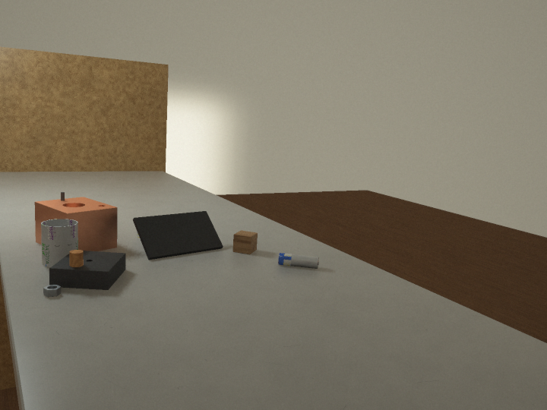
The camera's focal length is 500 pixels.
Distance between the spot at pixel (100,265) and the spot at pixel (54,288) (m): 0.075m
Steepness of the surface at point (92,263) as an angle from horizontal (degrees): 2°
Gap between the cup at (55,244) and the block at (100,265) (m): 0.006m
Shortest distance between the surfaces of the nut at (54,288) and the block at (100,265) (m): 0.016m
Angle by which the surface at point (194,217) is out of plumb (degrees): 49°
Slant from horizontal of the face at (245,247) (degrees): 90°
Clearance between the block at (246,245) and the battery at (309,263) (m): 0.066m
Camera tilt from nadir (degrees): 79°
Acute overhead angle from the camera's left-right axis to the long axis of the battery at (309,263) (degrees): 8°
